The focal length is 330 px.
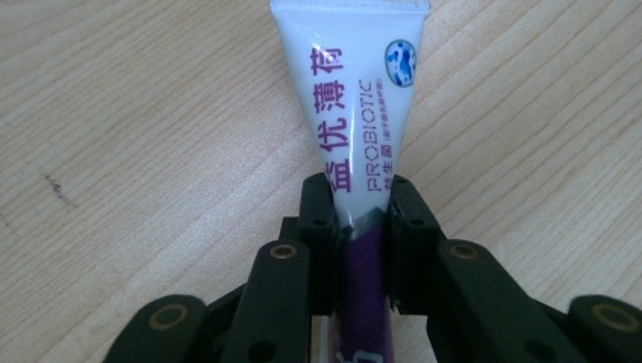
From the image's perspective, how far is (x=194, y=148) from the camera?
0.11 meters

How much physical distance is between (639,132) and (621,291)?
55mm

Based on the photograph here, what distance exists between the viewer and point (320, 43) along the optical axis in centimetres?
7.4

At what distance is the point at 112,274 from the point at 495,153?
0.14 metres

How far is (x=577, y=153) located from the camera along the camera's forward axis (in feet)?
0.37

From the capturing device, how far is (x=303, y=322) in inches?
2.10

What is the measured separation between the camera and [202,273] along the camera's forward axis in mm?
111

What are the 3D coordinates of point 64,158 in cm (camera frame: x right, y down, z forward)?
(-8.8, -0.8, 11.2)

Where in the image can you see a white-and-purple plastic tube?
(356, 97)

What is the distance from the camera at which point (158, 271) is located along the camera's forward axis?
11.1cm

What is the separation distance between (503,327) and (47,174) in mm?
139

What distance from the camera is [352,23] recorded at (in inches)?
2.90

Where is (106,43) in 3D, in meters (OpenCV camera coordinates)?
(-0.074, -0.048, 0.113)

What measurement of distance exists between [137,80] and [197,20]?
0.03 metres

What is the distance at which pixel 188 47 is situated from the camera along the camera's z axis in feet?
0.37
